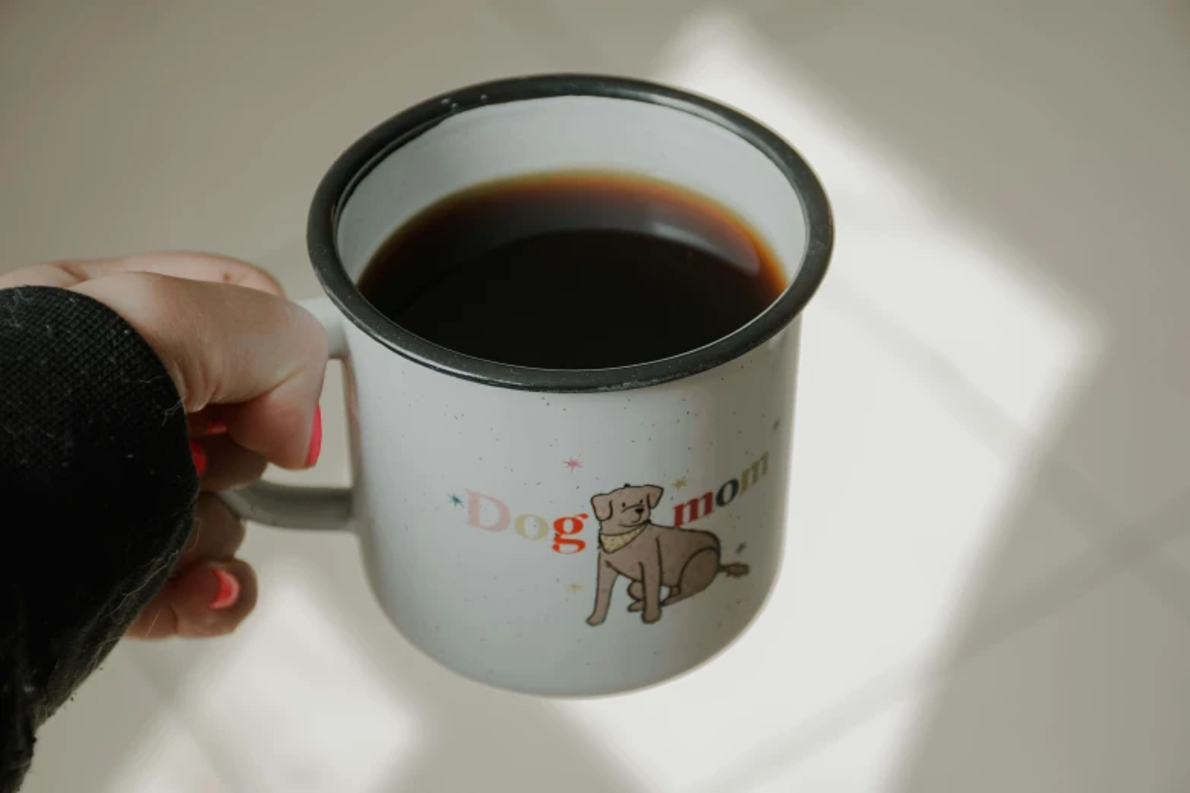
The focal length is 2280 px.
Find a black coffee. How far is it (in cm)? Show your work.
Location: (572, 271)
Edge pixels: (362, 277), (778, 271)
Apparent size = √((778 − 362)² + (277 − 271)²) = 416 px
Actual size ≈ 7.7 cm
Depth = focal length × actual size / apparent size = 2280 × 7.7 / 416 = 42.2 cm
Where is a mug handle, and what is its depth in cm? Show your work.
Location: (291, 497)
Edge pixels: (288, 527), (333, 306)
Apparent size = √((333 − 288)² + (527 − 306)²) = 226 px
Actual size ≈ 4.2 cm
Depth = focal length × actual size / apparent size = 2280 × 4.2 / 226 = 42.4 cm
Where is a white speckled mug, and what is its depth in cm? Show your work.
Location: (563, 454)
Edge pixels: (553, 691), (572, 76)
Apparent size = √((572 − 553)² + (691 − 76)²) = 615 px
Actual size ≈ 10.3 cm
Depth = focal length × actual size / apparent size = 2280 × 10.3 / 615 = 38.2 cm
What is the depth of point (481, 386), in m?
0.354
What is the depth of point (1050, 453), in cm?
55.5
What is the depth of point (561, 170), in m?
0.426
